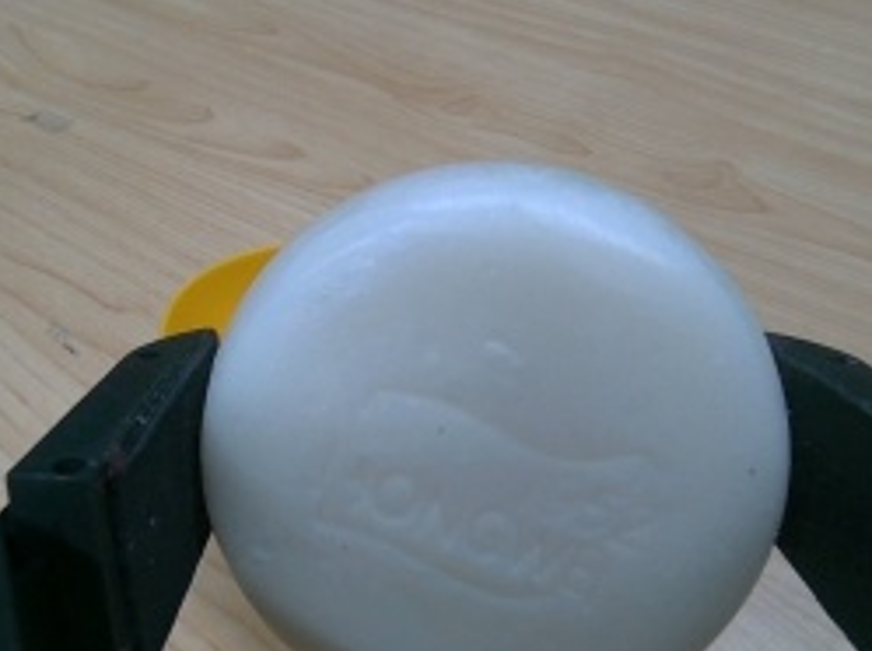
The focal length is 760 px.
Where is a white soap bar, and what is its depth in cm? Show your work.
Pixel: (495, 418)
Edge pixels: (204, 444), (786, 444)
Size in pixels = 786 - 204 = 582 px
Physical size ≈ 6.3 cm
Distance from the camera = focal length · physical size / size in pixels = 760 · 6.3 / 582 = 8.2 cm
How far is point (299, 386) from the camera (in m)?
0.080
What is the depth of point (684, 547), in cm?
7.9
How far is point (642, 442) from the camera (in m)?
0.078
